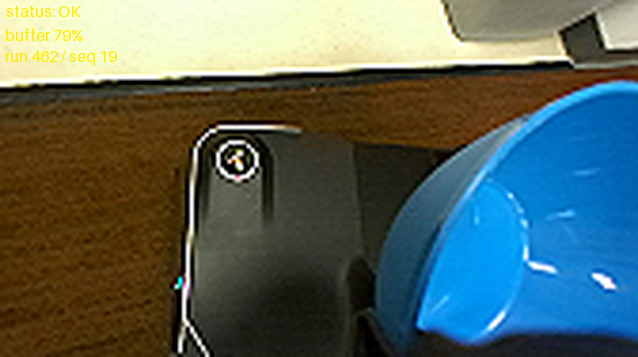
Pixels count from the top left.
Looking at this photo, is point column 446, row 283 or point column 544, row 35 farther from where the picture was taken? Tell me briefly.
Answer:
Point column 544, row 35 is further.
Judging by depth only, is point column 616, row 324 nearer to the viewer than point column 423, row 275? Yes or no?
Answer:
No
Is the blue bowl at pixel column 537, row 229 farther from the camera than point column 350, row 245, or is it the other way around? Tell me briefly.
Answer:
Point column 350, row 245, it's more distant.
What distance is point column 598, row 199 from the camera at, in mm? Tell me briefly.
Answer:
Roughly 163 millimetres from the viewpoint.
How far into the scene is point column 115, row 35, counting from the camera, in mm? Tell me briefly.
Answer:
Close to 756 millimetres.
